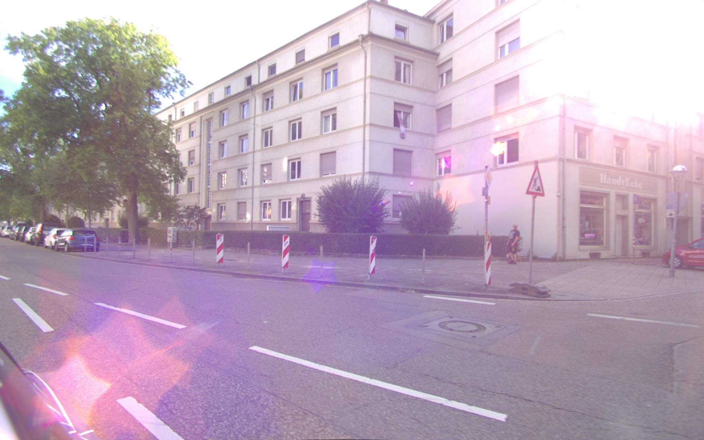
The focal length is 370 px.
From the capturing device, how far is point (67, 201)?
120ft

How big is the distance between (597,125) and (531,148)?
372cm

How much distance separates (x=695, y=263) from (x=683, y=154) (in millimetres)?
12276

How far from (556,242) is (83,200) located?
136ft

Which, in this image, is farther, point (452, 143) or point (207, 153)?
point (207, 153)

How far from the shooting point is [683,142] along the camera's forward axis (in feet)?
77.5

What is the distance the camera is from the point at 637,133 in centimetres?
2081

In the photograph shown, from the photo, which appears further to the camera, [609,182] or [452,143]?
[452,143]

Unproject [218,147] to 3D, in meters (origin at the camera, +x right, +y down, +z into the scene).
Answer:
(-12.74, -6.87, 36.44)

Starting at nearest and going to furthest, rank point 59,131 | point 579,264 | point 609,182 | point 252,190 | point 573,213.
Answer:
point 579,264
point 573,213
point 609,182
point 59,131
point 252,190

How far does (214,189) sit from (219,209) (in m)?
2.17

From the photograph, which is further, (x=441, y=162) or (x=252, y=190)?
(x=252, y=190)

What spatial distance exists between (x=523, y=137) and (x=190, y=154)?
114 ft

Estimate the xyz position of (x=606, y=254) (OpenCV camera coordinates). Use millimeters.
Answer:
(13568, 1831, 19122)

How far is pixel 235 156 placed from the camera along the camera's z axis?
112 feet

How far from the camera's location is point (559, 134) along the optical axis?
1752 centimetres

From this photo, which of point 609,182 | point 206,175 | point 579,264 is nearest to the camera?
point 579,264

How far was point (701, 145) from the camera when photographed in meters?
24.5

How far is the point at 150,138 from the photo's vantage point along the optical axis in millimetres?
25515

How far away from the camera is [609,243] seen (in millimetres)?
19382

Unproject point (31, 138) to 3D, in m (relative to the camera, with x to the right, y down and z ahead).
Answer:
(-20.99, -5.20, 24.37)

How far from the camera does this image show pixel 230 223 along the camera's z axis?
3416 cm

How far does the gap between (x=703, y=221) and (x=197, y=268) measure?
31176 mm
